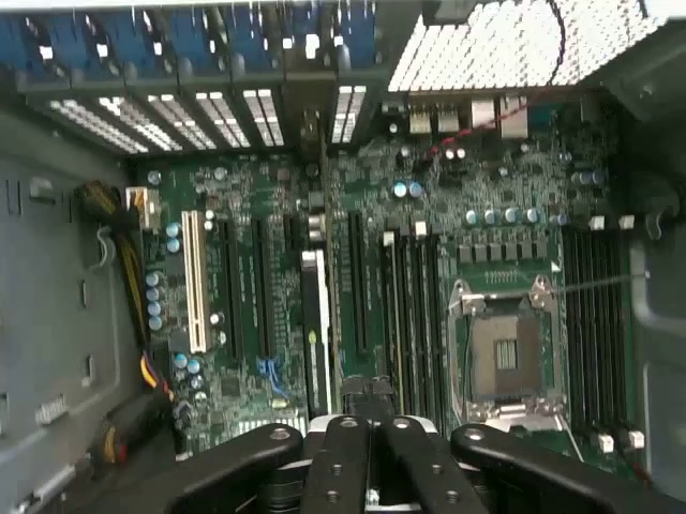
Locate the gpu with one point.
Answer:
[313, 331]

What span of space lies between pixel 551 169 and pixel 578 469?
0.24 meters

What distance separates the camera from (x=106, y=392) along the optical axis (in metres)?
0.23

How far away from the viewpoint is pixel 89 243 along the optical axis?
0.716 feet

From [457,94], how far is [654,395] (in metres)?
0.23

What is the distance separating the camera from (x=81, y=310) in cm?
20.9

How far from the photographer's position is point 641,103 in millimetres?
224

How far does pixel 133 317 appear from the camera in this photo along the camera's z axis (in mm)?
260

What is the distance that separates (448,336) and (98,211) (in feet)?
0.71

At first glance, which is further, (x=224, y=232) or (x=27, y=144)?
(x=224, y=232)

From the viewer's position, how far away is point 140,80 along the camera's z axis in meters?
0.16

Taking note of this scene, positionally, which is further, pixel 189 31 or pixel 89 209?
pixel 89 209

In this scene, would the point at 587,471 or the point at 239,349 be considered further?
the point at 239,349

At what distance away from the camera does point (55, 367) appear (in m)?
0.18

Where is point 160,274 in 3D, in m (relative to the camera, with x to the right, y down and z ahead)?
(-0.115, 0.008, 0.266)

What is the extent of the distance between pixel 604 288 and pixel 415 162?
155 millimetres

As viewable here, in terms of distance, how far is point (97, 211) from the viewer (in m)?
0.20

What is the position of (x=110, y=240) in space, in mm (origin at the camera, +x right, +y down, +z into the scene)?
(-125, -12, 227)
